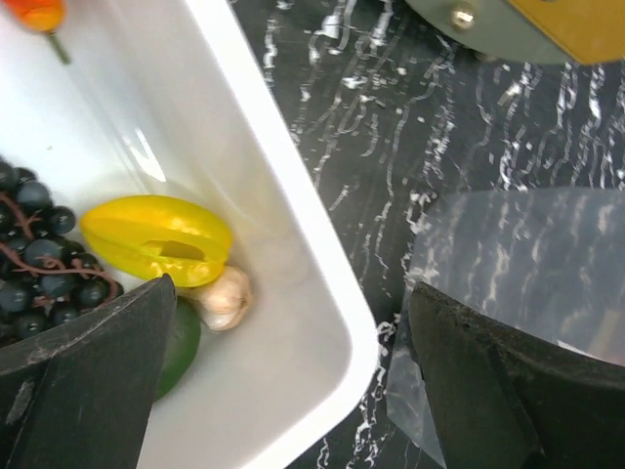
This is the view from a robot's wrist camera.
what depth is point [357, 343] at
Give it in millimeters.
About 228mm from the camera.
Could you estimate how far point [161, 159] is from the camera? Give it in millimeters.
The camera is 301mm from point [161, 159].
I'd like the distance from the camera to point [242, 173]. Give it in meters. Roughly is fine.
It's 0.23m away.
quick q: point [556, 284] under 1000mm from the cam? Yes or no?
Yes.
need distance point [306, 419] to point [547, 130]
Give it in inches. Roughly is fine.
Looks like 17in.
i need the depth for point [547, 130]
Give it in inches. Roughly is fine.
19in.
